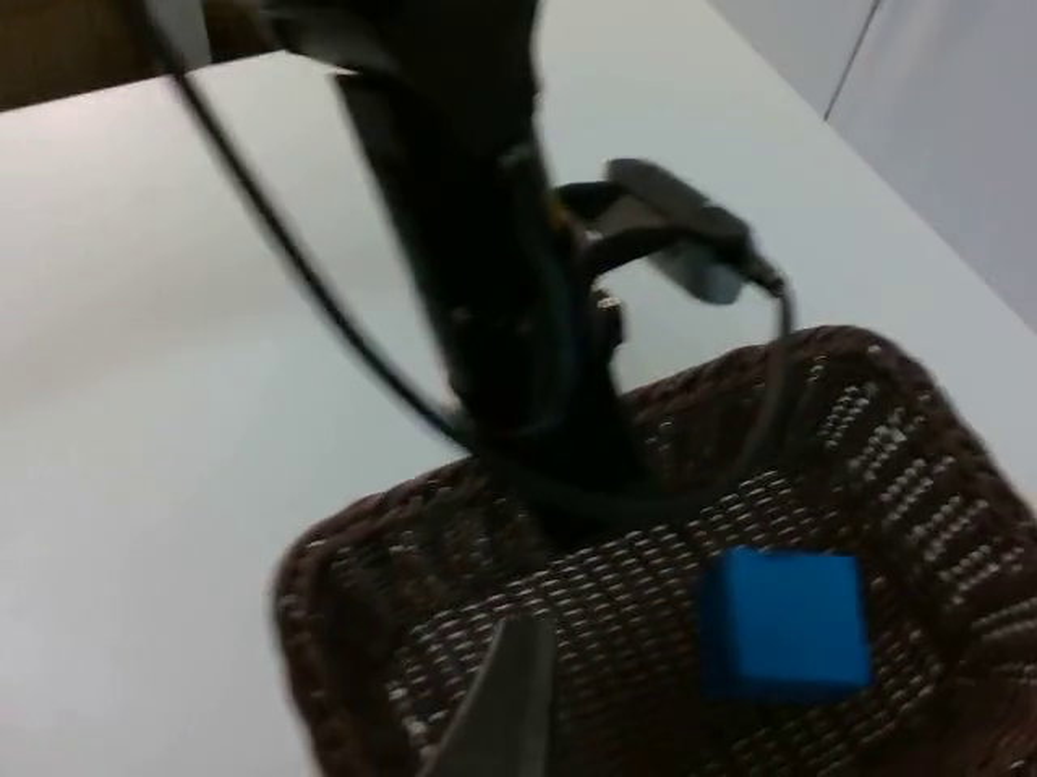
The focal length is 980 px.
Which border of the frame, right or left, lies furthest from the small blue block at (783, 638)?
Answer:
Left.
If each half of the frame held a separate inventory, which half's inventory, right or left, would contain the small blue block at (783, 638)?
Answer:
Right.
